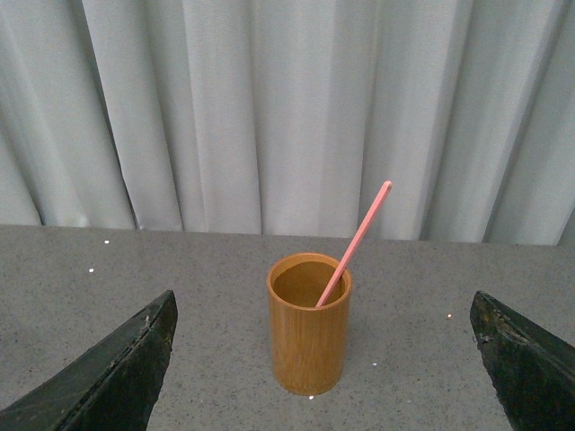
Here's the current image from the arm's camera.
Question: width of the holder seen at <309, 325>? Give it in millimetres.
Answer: 74 mm.

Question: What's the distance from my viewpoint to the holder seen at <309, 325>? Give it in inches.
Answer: 12.7 in.

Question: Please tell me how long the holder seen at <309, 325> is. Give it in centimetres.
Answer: 14.9 cm.

